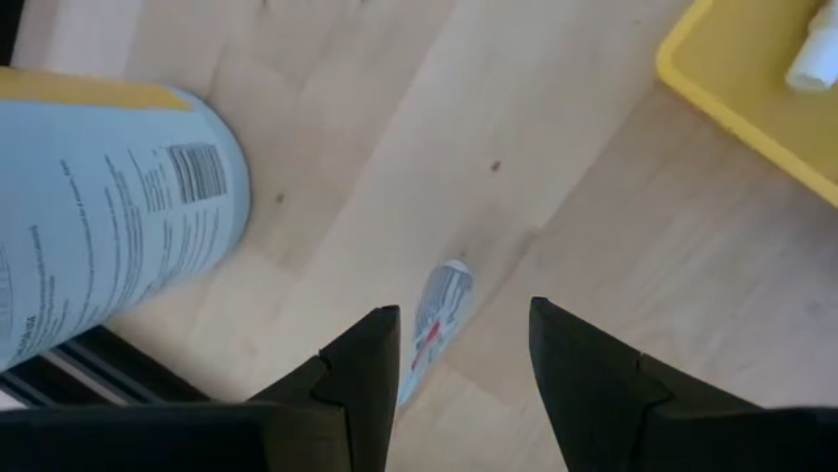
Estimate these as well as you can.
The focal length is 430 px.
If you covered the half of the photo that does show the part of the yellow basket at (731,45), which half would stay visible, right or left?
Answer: Left.
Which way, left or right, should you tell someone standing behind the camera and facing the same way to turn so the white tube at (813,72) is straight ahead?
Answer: Right.
